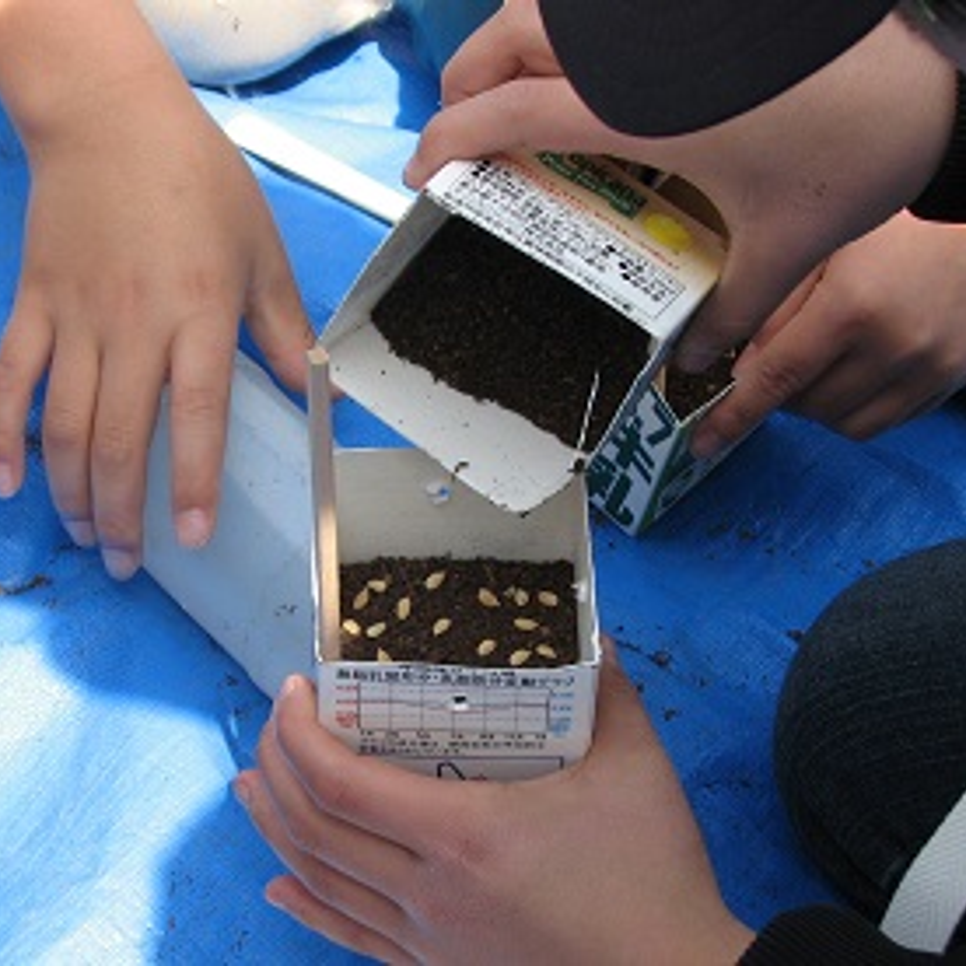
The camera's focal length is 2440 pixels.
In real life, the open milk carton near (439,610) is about 13 cm long.
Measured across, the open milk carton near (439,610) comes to 8 cm.
